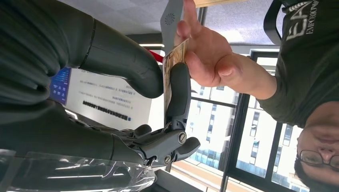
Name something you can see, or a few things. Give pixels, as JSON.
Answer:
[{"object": "tan card", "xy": [169, 68]}]

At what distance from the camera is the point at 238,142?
2.859 meters

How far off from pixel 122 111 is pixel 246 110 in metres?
2.105

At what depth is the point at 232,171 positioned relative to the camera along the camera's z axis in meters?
2.841

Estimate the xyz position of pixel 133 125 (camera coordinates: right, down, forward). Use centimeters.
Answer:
(-59.0, 44.9, 285.1)

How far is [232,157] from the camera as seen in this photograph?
2.842 metres

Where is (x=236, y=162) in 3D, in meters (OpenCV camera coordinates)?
(1.119, 1.066, 2.856)

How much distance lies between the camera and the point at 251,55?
9.960 feet

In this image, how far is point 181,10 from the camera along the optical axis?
4.034 feet

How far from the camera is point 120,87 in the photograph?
9.769ft

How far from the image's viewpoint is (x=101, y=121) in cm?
314.4

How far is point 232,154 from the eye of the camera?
9.330ft
